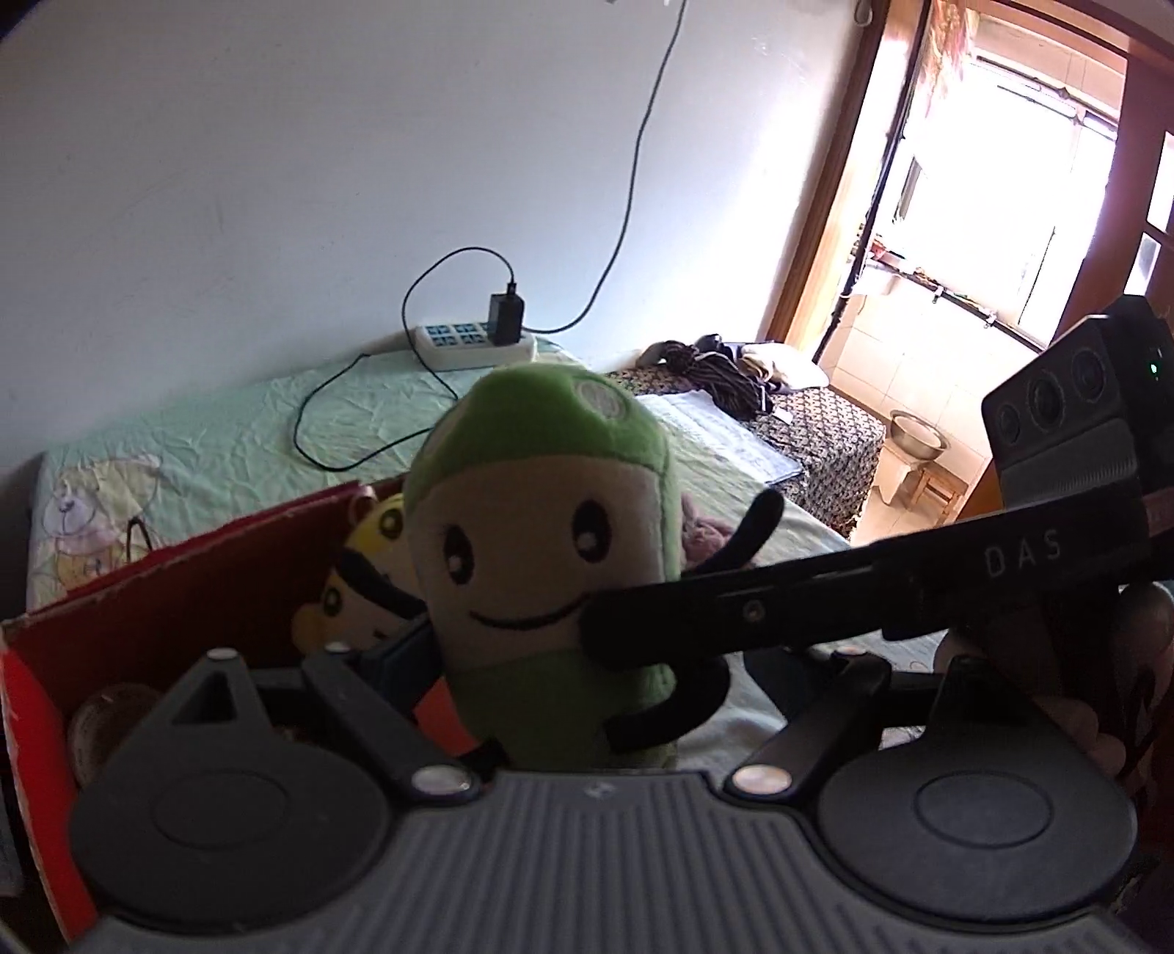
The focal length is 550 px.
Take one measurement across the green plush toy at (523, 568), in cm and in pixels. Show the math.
Physical size: about 6.2 cm
Endpoints: (416, 573), (682, 561)
Size in pixels = sqrt((682 - 416)^2 + (573 - 561)^2) = 266 px
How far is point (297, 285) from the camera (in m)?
0.567
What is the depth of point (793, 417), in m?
1.191
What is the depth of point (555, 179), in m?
0.752
